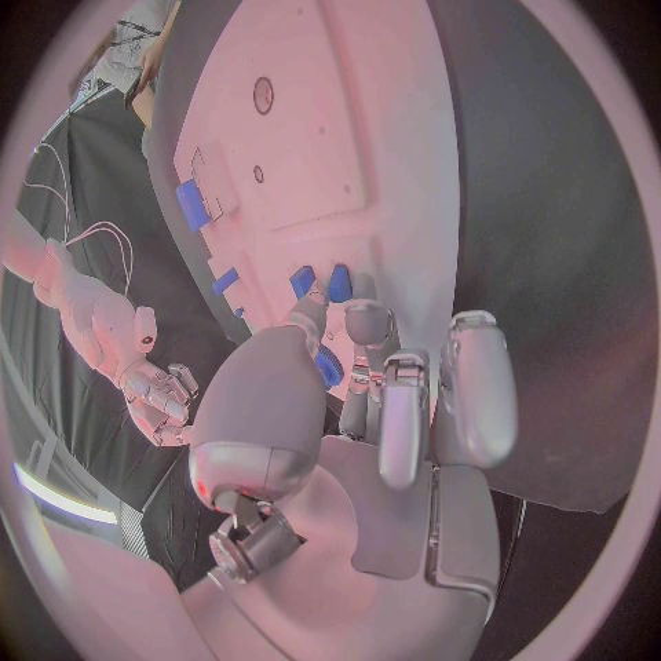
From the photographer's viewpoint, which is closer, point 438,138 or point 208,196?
point 438,138

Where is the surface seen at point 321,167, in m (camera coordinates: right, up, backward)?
(-0.008, 0.083, -0.101)

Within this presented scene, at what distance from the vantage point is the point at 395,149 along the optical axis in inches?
3.05

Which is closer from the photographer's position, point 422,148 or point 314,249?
point 422,148

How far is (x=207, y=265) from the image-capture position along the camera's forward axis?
0.39 meters

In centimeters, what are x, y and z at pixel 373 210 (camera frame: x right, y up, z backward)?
(2.4, 5.9, -10.3)

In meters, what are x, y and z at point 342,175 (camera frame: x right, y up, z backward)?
(0.005, 0.075, -0.098)

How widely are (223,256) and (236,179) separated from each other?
13.9cm

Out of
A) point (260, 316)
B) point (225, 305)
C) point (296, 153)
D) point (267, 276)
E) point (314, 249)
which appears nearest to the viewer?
point (296, 153)

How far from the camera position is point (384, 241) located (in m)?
0.11

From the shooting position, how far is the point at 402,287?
122 millimetres

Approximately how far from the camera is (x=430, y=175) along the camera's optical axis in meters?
0.08

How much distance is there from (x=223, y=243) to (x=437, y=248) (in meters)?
0.28

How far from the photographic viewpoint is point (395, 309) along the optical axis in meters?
0.13

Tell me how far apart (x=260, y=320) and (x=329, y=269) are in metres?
0.19

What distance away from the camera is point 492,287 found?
3.50 inches

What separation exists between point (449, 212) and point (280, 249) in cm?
14.9

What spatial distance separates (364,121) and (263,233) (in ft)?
0.44

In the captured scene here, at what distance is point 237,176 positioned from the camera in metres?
0.15

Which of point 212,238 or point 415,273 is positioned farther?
point 212,238

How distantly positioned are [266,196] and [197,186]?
6.41 inches

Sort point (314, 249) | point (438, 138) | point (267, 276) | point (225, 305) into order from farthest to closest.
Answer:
point (225, 305) > point (267, 276) > point (314, 249) > point (438, 138)

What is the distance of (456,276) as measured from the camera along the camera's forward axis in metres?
0.10
